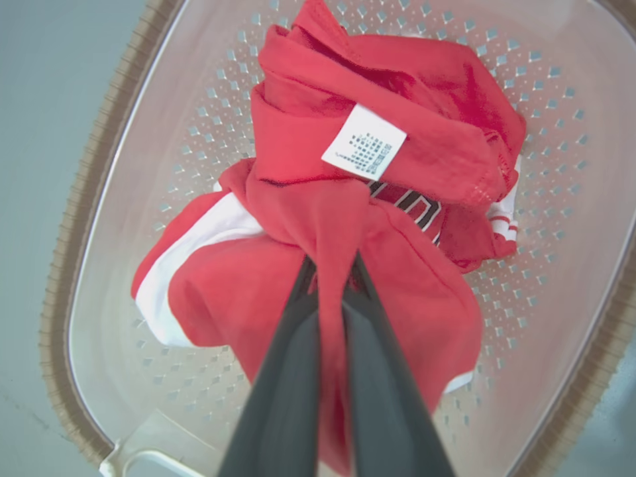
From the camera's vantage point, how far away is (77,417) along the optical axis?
0.170 meters

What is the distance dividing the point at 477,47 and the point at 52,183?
401 millimetres

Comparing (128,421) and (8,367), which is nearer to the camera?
(128,421)

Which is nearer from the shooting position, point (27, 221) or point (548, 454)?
point (548, 454)

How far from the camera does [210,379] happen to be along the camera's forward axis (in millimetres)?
233

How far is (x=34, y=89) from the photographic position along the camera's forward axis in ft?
1.100

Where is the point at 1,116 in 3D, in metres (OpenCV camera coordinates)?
(-0.336, -0.129, 0.346)

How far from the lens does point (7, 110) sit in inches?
13.52

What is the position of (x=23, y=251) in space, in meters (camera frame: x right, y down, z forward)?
(-0.310, 0.014, 0.351)

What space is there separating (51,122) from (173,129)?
0.762ft

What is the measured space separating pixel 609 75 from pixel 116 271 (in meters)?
0.270

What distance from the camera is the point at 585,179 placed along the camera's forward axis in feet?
0.436

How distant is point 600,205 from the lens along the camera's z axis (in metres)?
0.122

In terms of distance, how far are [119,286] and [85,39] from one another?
0.275 m

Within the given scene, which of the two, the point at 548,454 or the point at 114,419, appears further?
the point at 114,419

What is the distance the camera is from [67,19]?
32.2 cm

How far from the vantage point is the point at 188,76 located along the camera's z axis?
7.45 inches

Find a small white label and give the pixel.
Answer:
(364,141)
